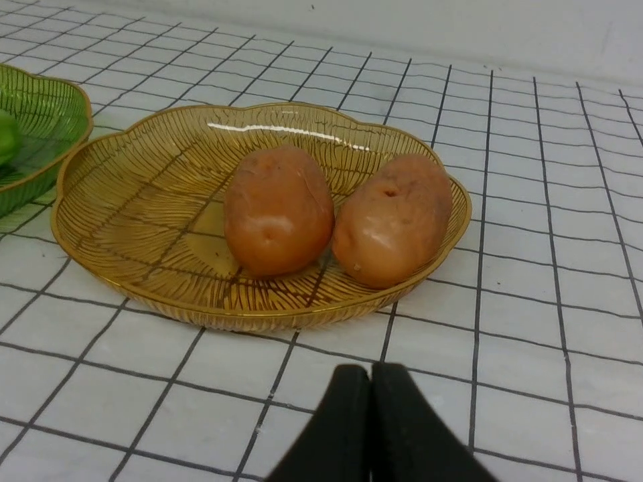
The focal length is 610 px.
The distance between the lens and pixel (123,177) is 0.422 m.
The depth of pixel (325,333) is 0.329 m.
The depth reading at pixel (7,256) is 0.370 m.
